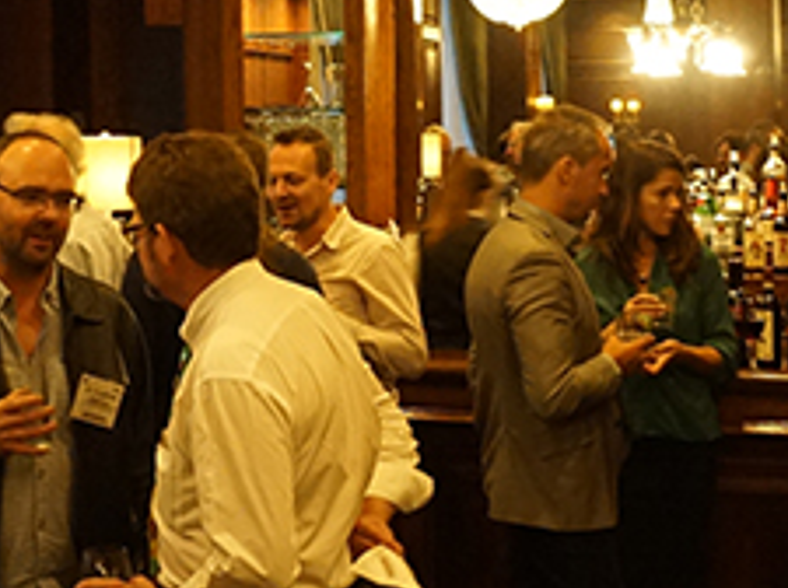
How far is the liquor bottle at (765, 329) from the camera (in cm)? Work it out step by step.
Opposite edges: (765, 278), (765, 368)
True span ≈ 26.5 cm
Apparent span = 368 - 278 = 90 px
Focal length ≈ 1700 px
Depth = focal length × true span / apparent span = 1700 × 26.5 / 90 = 500.6 cm
